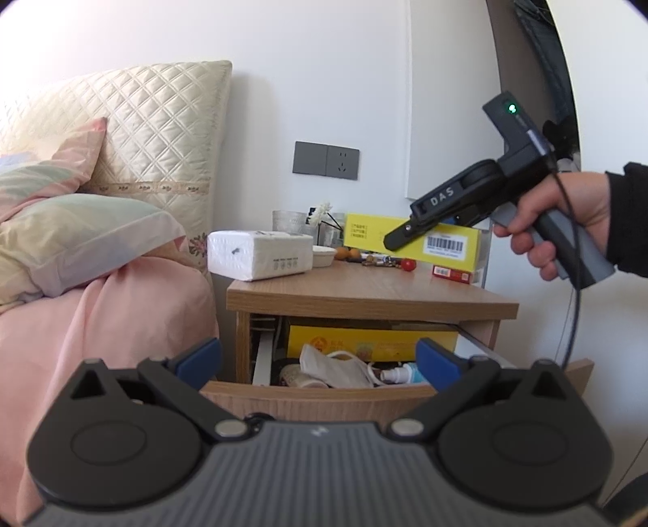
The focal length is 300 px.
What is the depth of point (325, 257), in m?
0.540
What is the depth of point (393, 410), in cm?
18.4
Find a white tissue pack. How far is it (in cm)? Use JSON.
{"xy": [239, 255], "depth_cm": 35.8}
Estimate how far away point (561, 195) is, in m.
0.176
